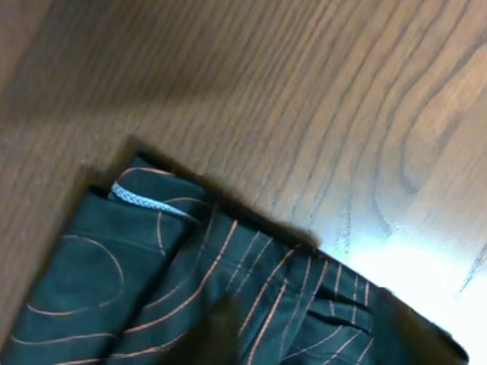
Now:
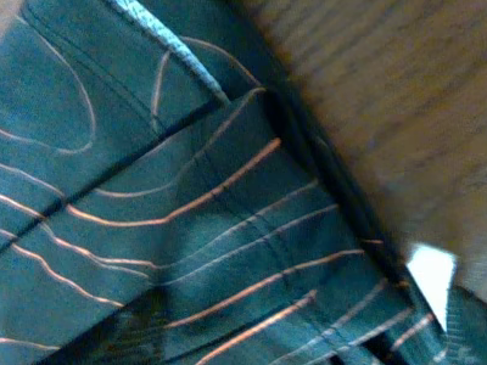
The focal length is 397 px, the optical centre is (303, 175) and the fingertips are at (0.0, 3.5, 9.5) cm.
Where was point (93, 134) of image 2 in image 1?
[122, 281]
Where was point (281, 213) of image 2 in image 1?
[252, 253]
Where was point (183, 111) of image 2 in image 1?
[174, 237]
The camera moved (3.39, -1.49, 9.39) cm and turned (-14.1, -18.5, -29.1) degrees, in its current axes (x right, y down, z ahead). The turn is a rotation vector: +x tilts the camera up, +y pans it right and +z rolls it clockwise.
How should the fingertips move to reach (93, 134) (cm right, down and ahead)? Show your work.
Same point in image 1: (122, 281)
Lens distortion: small
With the camera's turn undone = (122, 281) rotated by (14.1, 18.5, 29.1) degrees = (256, 119)
Disparity in x = 256 - 93 = 163 px
Pixels from centre = 256 - 303 = -47 px
Depth = (focal length · move right - pixels from centre · move ahead) / disparity = (397 · 3.39 - (-47) · 9.39) / 163 = (1345.83 - (-441.33)) / 163 = 1787.16 / 163 = 11.0 cm
Right of the camera = (x - centre x) · depth / focal length = (93 - 303) · 11.0 / 397 = -5.8 cm
Down from the camera = (y - centre y) · depth / focal length = (134 - 175) · 11.0 / 397 = -1.1 cm
Offset = (right, down, depth) - fingertips = (-5.8, -1.1, 11.0) - (0.0, 3.5, 9.5) = (-5.8, -4.6, 1.5) cm
Would closing now pinch that exact spot? no
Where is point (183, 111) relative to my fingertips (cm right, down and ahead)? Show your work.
Same point in image 1: (174, 237)
Lens distortion: small
With the camera's turn undone = (174, 237) rotated by (14.1, 18.5, 29.1) degrees = (312, 105)
Disparity in x = 312 - 183 = 129 px
Pixels from centre = 312 - 303 = 9 px
Depth = (focal length · move right - pixels from centre · move ahead) / disparity = (397 · 3.39 - 9 · 9.39) / 129 = (1345.83 - 84.51) / 129 = 1261.32 / 129 = 9.8 cm
Right of the camera = (x - centre x) · depth / focal length = (183 - 303) · 9.8 / 397 = -3.0 cm
Down from the camera = (y - centre y) · depth / focal length = (111 - 175) · 9.8 / 397 = -1.6 cm
Offset = (right, down, depth) - fingertips = (-3.0, -1.6, 9.8) - (0.0, 3.5, 9.5) = (-3.0, -5.1, 0.3) cm
Would closing now pinch that exact spot? no
